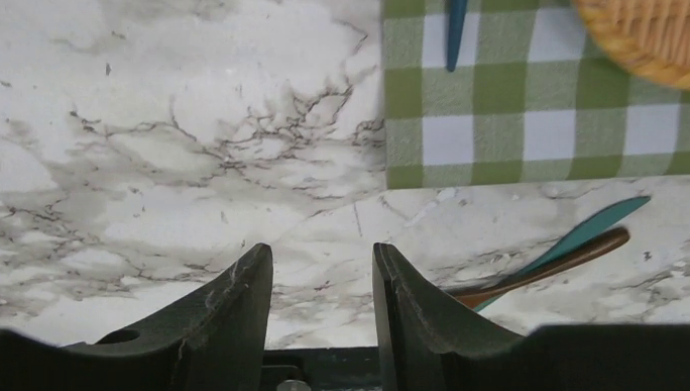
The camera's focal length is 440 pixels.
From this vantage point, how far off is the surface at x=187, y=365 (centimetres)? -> Its depth is about 6.6 centimetres.
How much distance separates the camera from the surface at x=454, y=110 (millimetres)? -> 215 millimetres or so.
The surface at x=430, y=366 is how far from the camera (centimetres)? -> 6.3 centimetres, roughly.
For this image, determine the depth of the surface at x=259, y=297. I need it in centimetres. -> Approximately 12.3 centimetres.
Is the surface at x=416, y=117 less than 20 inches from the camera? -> yep
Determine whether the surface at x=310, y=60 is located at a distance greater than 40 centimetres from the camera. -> nope
